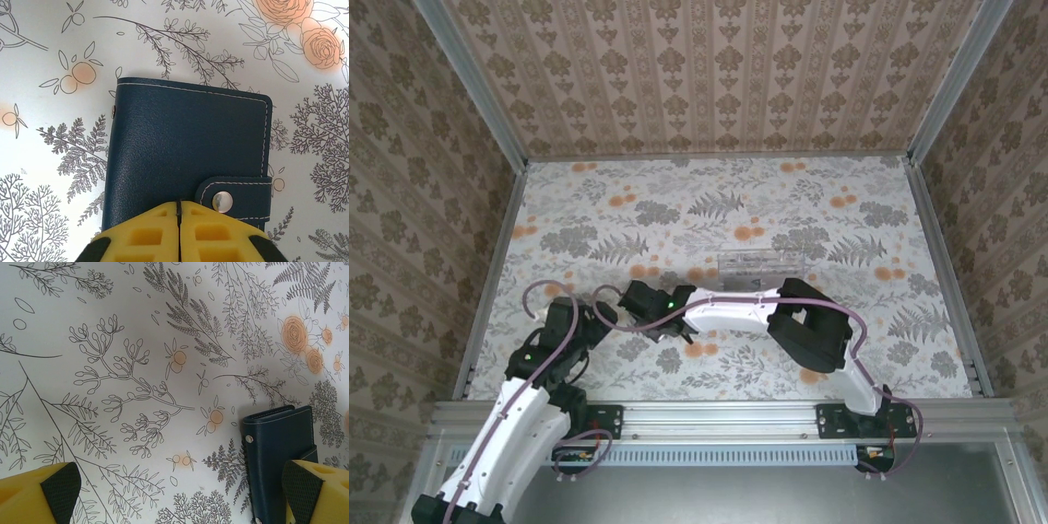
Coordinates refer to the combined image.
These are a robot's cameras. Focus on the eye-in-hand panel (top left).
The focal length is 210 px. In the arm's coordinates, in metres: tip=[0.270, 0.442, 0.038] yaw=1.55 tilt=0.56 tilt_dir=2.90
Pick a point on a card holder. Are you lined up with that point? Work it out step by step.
Card holder: at (186, 147)
Spot straight below the gripper: (172, 201)
Gap right in the image: about 0.003 m
Gap up in the image: about 0.028 m
Image right, in the arm's axes = (cos(yaw), sin(yaw)) = (cos(1.55), sin(1.55)) = (0.021, 1.000)
Image up, in the arm's axes = (-sin(yaw), cos(yaw)) = (-1.000, 0.021)
Move = gap right * image right + gap up * image up = 0.003 * (0.021, 1.000) + 0.028 * (-1.000, 0.021) = (-0.028, 0.004) m
Goal = tip + move = (0.270, 0.442) + (-0.028, 0.004) = (0.242, 0.446) m
Length of the move = sqrt((-0.028)^2 + 0.004^2) = 0.028 m
Lined up (within 0.02 m)? 0.028 >= 0.02, so no
